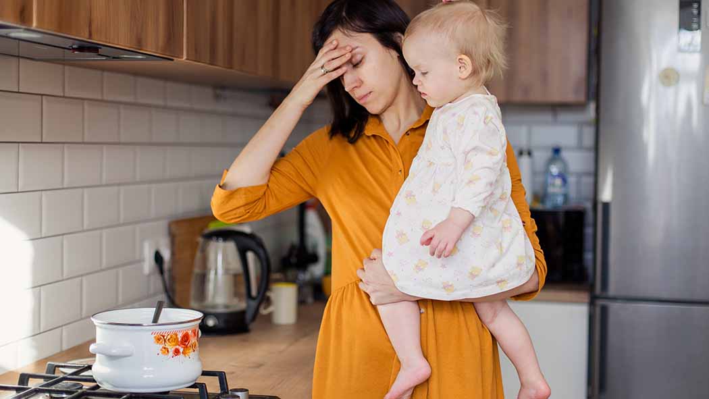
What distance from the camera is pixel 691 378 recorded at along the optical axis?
2461mm

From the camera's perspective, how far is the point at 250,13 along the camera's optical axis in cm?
195

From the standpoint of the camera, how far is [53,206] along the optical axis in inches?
68.4

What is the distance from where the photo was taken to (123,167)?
2.01 meters

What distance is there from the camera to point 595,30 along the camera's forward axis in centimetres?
296

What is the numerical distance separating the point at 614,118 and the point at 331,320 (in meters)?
1.45

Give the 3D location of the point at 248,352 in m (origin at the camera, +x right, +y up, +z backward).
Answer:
(-0.26, -0.38, -1.95)

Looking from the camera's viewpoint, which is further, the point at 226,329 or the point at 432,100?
the point at 226,329

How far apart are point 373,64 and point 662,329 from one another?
4.96 ft

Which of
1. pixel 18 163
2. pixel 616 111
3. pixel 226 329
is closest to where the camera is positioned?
pixel 18 163

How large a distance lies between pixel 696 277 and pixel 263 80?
1.48 metres

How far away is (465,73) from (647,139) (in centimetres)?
136

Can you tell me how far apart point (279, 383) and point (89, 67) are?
85 centimetres

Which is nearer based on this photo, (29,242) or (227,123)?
(29,242)

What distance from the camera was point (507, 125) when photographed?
130 inches

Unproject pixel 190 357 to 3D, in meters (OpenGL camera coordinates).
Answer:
(-0.28, -0.27, -1.34)

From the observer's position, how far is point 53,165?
5.68 ft

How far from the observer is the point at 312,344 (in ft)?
6.77

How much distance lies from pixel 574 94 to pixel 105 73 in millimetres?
1696

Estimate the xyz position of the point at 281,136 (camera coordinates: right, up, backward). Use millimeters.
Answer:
(-141, 121, -1514)

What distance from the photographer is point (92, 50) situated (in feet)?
4.72

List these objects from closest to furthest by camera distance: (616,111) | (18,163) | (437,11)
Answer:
(437,11) < (18,163) < (616,111)
